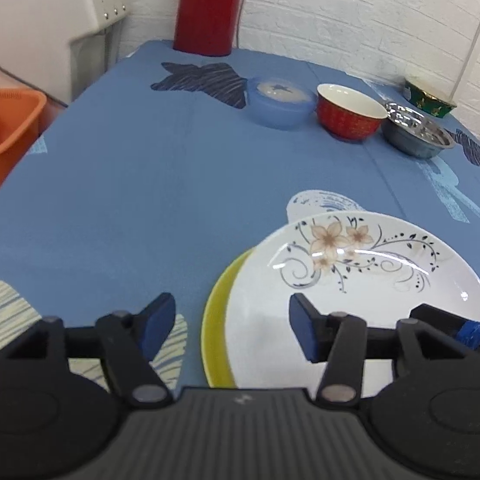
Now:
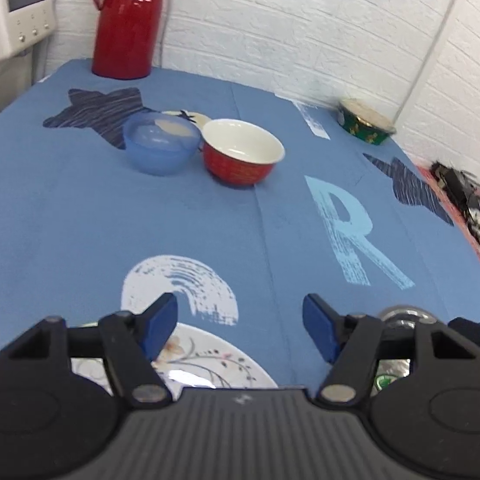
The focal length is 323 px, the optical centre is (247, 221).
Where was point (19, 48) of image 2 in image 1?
[103, 25]
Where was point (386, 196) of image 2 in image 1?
[461, 158]
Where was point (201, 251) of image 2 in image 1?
[341, 187]
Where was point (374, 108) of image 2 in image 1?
[433, 85]
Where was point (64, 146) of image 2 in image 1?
[181, 104]
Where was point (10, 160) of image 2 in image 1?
[128, 114]
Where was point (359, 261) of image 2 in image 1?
[457, 204]
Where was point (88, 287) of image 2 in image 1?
[254, 214]
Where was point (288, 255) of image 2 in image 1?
[406, 195]
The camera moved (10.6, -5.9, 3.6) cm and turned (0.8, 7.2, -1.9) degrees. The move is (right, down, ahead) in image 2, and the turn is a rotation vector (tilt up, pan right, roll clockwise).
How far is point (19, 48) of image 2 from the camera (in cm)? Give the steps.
Match in image 1: (103, 25)
Lens distortion: too large to triangulate
Depth by eye ≈ 43.4 cm
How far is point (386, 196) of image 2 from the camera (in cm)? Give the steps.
Match in image 1: (461, 158)
Lens distortion: too large to triangulate
Depth by eye ≈ 53.5 cm
